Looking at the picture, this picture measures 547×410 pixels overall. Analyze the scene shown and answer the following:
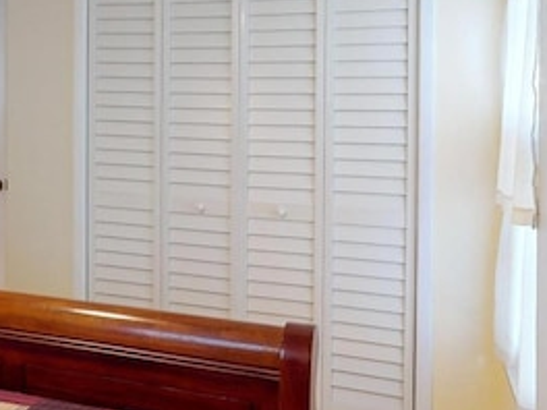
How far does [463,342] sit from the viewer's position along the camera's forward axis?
274 cm

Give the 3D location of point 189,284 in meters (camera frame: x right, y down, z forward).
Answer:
(-0.41, 0.37, 3.00)

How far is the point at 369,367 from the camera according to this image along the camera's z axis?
112 inches

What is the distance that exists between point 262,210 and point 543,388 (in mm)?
1356

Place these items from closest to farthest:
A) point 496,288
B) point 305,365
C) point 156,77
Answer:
point 305,365 → point 496,288 → point 156,77

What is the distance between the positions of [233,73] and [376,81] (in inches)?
24.8

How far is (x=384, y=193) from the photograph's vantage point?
8.93 ft

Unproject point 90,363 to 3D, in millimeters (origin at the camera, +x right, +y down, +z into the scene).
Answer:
(-472, 397, 1595)

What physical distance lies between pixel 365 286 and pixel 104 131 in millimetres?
1418

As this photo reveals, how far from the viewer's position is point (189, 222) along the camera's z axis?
296 centimetres

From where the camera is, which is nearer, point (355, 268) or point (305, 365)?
point (305, 365)

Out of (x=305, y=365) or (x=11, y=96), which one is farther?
(x=11, y=96)

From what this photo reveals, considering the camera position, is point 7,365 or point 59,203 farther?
point 59,203

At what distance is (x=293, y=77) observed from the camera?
8.97 ft

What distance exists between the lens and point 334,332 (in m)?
2.85

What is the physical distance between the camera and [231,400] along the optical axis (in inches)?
59.5

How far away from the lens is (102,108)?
9.77 feet

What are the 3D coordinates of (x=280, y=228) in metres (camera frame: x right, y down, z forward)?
(0.02, 0.10, 2.86)

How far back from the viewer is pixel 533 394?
209 centimetres

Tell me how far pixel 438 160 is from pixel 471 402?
99 centimetres

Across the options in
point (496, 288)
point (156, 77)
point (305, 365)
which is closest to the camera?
point (305, 365)

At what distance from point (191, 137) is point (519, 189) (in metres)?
1.45

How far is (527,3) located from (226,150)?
1.37 m
